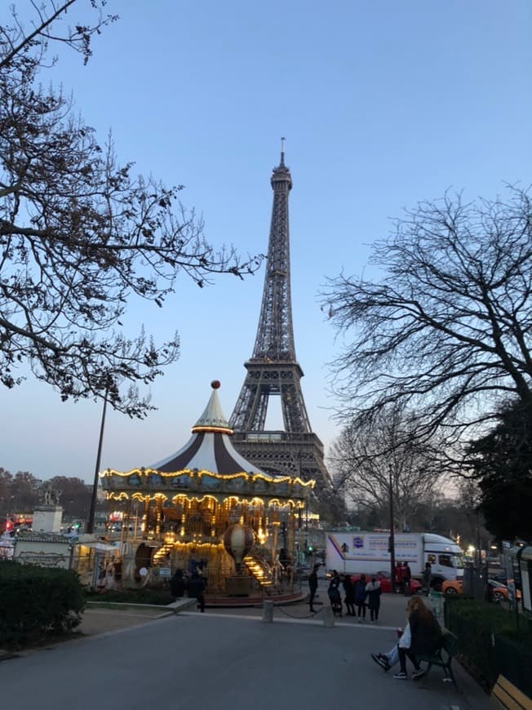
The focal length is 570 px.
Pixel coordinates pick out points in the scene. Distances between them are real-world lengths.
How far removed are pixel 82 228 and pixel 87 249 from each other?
1.16 ft

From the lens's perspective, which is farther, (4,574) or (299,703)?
(4,574)

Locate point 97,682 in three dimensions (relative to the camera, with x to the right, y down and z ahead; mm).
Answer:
(-2129, 4140, 7145)

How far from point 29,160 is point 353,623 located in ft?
43.1

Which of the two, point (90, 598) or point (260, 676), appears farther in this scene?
point (90, 598)

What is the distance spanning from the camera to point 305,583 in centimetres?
3152

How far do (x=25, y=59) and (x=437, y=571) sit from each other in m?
28.8

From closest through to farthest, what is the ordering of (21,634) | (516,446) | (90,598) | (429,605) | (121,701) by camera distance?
1. (121,701)
2. (516,446)
3. (21,634)
4. (90,598)
5. (429,605)

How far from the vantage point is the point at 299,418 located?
67062mm

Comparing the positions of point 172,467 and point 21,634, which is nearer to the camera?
point 21,634

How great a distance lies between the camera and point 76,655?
8.66 meters

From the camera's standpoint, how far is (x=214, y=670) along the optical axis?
26.6 ft

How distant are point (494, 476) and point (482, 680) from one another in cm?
300

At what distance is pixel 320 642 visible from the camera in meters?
11.2

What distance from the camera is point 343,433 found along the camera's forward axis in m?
10.3

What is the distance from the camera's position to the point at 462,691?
7.78 m

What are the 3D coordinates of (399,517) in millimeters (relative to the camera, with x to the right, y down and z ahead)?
(9711, 11849, 41156)

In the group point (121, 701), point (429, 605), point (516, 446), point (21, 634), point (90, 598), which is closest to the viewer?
point (121, 701)

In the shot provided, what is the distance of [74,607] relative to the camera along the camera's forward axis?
391 inches

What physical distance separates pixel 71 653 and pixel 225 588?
11.0 m

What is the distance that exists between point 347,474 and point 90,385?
14.2ft

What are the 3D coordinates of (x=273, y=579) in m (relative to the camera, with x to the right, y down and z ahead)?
(0.29, 8.42, 21.25)

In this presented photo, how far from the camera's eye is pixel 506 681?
5.75 m
